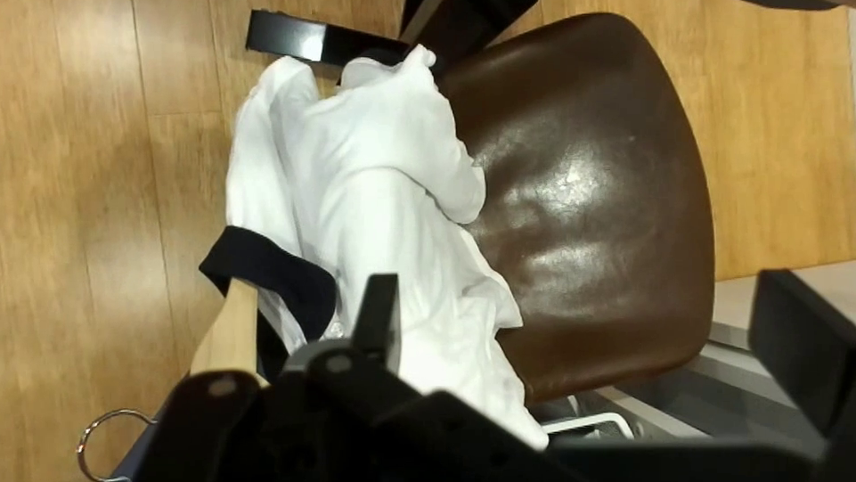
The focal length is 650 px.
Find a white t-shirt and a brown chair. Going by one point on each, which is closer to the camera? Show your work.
White t-shirt: pixel (383, 186), depth ~ 49.8 cm
Brown chair: pixel (589, 204), depth ~ 97.2 cm
Compare the depths: 49.8 < 97.2
Closer to the camera: white t-shirt
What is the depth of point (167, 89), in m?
1.265
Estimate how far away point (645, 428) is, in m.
0.948
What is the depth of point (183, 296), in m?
1.267
